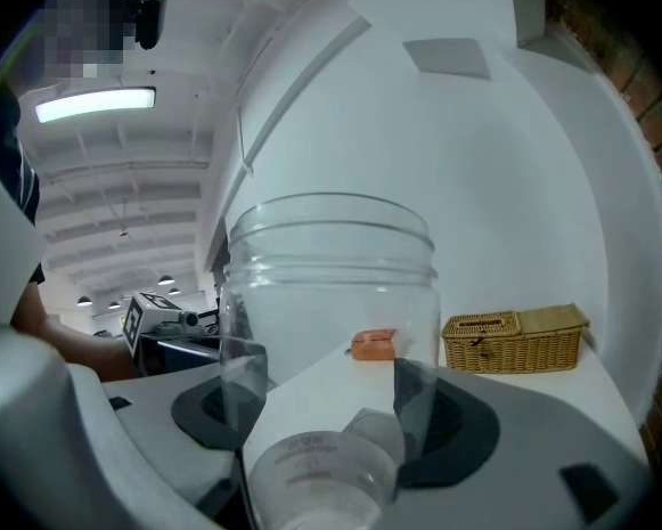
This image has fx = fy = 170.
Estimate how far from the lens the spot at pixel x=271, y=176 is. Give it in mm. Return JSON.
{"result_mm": 1030}
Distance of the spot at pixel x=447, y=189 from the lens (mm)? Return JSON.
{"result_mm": 415}
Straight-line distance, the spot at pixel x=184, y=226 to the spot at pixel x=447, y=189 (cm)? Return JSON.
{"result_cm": 584.6}
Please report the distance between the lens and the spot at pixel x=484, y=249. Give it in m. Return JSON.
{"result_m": 0.367}
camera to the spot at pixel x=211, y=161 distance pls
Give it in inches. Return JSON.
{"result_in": 84.7}
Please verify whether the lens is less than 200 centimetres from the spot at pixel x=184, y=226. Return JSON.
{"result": false}
